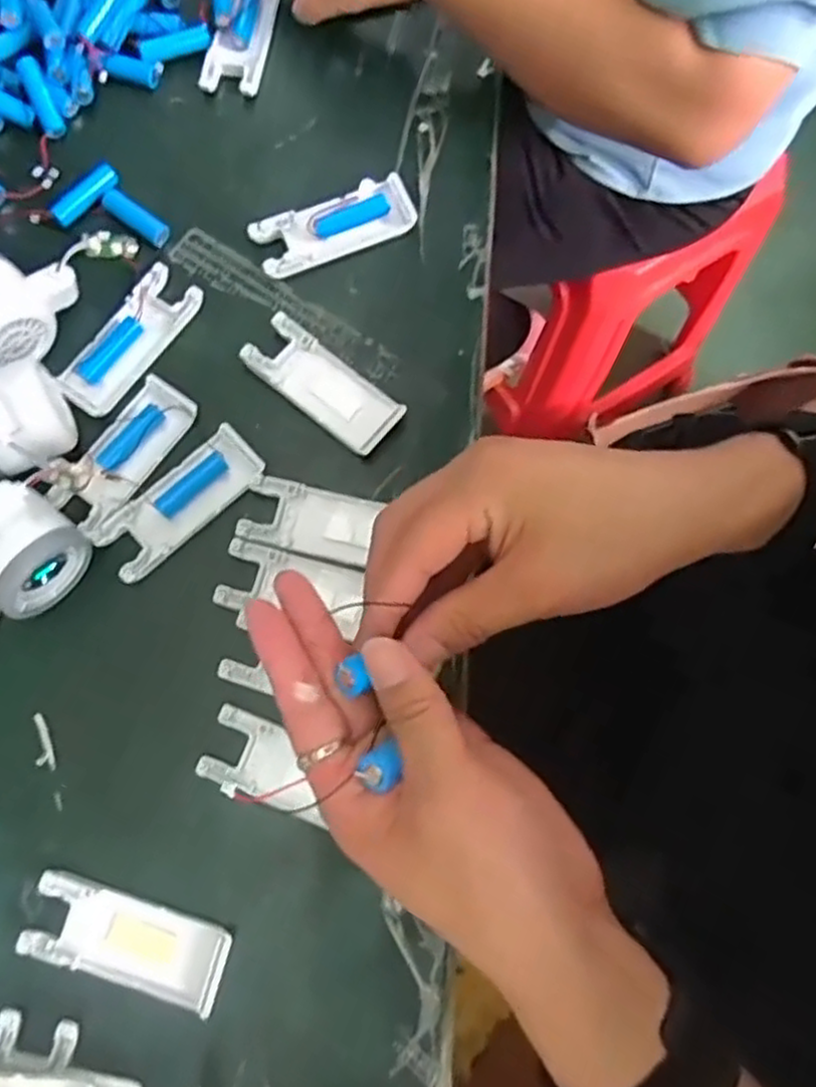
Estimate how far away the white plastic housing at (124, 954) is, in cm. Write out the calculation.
Edges: (36, 893), (227, 960)
Real size ≈ 10.4 cm
Apparent size = sqrt((227 - 36)^2 + (960 - 893)^2) = 202 px
Focal length ≈ 730 px
Distance = focal length * real size / apparent size = 730 * 10.4 / 202 = 37.6 cm
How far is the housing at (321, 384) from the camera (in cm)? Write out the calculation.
Edges: (246, 344), (376, 446)
Real size ≈ 10.1 cm
Apparent size = sqrt((376 - 246)^2 + (446 - 344)^2) = 165 px
Distance = focal length * real size / apparent size = 730 * 10.1 / 165 = 44.7 cm
